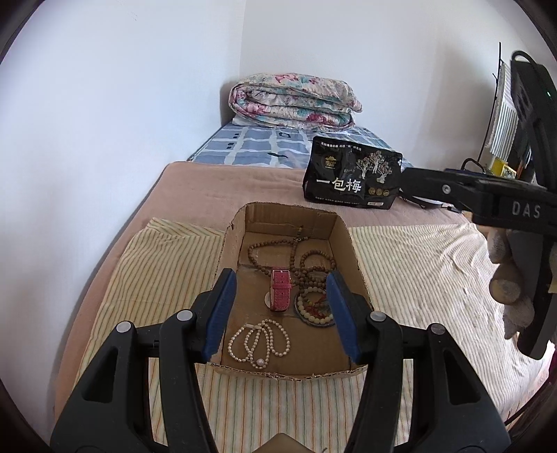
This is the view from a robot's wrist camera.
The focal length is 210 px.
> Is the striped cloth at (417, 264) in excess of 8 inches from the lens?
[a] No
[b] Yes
b
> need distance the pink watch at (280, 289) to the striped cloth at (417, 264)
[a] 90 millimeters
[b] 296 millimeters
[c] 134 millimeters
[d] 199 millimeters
b
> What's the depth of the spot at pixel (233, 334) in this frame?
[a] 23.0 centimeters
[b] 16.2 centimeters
a
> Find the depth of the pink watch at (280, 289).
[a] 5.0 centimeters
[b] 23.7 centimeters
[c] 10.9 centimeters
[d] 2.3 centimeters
b
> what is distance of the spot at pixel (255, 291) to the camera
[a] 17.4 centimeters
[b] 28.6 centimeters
b
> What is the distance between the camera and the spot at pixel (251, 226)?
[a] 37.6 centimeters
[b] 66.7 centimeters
a
